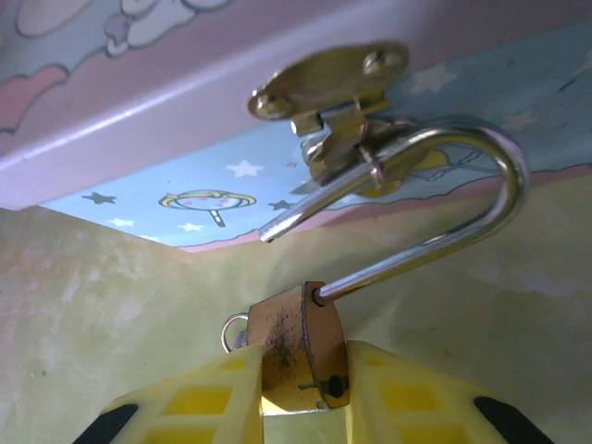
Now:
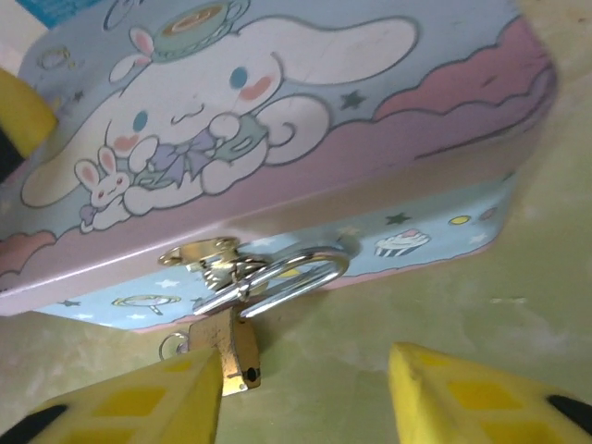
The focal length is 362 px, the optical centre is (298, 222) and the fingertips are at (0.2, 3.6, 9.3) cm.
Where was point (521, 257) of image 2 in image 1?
out of view
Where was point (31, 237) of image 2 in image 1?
[32, 78]
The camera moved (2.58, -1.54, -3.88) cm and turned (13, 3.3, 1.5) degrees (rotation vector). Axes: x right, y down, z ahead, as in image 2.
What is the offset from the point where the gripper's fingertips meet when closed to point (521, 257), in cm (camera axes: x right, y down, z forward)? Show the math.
Same point in image 1: out of view, so can't triangulate
Depth ≈ 12.4 cm
Right of the camera = (x - centre x) × depth / focal length = (521 - 298) × 12.4 / 362 = 7.6 cm
Down from the camera = (y - centre y) × depth / focal length = (257 - 222) × 12.4 / 362 = 1.2 cm
From the fingertips = (right, down, depth) - fingertips = (7.6, 1.2, 12.4) - (0.2, 3.6, 9.3) = (7.4, -2.4, 3.1) cm
Is that point where the fingertips would close? no
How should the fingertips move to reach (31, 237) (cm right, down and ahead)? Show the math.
Same point in image 1: (32, 78)
Lens distortion: small
With the camera's turn undone = (32, 78) rotated by (-13, -3.3, -1.5) degrees = (13, 169)
Disparity in y = 169 - 237 = -68 px
Pixels from centre = 169 - 222 = -53 px
Depth = (focal length × move down - pixels from centre × move ahead) / disparity = (362 × (-1.54) - (-53) × (-3.88)) / (-68) = (-557.48 - 205.64) / (-68) = -763.12 / (-68) = 11.2 cm
Right of the camera = (x - centre x) × depth / focal length = (31 - 298) × 11.2 / 362 = -8.3 cm
Down from the camera = (y - centre y) × depth / focal length = (237 - 222) × 11.2 / 362 = 0.5 cm
From the fingertips = (right, down, depth) - fingertips = (-8.3, 0.5, 11.2) - (0.2, 3.6, 9.3) = (-8.5, -3.1, 1.9) cm
Is that point where the fingertips would close? no
